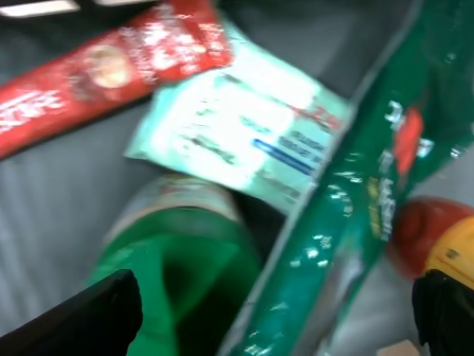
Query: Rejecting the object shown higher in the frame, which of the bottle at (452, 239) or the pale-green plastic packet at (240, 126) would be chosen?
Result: the bottle
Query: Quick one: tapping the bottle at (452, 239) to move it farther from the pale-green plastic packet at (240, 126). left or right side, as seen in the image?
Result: left
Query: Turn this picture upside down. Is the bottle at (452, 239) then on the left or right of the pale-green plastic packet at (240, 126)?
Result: left
